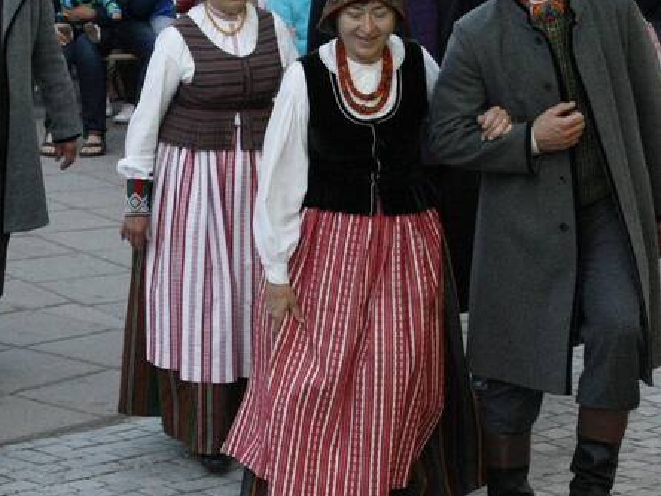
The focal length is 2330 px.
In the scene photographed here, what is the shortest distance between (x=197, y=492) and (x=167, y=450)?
19.5 inches

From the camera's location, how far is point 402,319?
642cm

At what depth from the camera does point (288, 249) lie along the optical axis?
6.47 meters

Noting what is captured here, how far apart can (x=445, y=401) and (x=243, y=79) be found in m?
1.37

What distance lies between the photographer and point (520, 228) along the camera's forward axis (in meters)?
6.48

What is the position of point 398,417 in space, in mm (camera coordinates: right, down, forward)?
(183, 462, 6406)

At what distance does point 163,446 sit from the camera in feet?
25.7

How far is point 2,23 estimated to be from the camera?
8.23m

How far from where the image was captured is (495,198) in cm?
653

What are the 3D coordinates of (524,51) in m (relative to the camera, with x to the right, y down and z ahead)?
(0.54, -0.54, 6.47)

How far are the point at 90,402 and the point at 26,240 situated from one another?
294 cm

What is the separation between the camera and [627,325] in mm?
6459

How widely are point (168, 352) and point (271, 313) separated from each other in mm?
1042

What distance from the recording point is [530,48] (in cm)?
648

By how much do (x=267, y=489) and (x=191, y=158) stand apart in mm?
1353

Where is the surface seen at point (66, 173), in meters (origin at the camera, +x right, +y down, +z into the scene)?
(-1.46, -0.41, 12.87)

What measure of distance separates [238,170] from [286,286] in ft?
3.53

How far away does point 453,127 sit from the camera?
6452 mm
